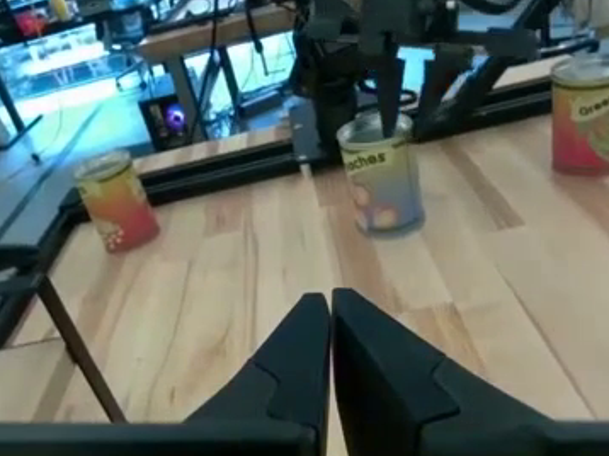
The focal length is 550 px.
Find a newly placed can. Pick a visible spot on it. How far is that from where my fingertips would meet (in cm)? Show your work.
Where the fingertips would meet: at (325, 315), depth ≈ 11.0 cm
Newly placed can: at (592, 77), depth ≈ 47.7 cm
Forward = object depth - fingertip depth = 47.7 - 11.0 = 36.7 cm
Right of the fingertips ≈ 26.8 cm
Down from the fingertips ≈ -14.2 cm
Total distance = √(forward² + right² + down²) = √(36.7² + 26.8² + (-14.2)²) = 47.6 cm
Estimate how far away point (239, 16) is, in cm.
185.2
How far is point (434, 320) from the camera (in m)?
0.41
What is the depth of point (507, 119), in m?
0.67
